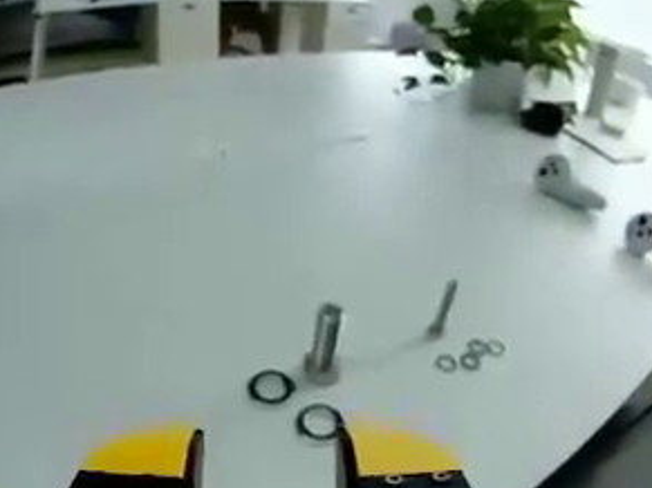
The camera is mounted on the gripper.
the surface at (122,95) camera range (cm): 89
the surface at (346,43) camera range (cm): 339
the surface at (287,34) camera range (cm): 354
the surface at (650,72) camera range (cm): 194
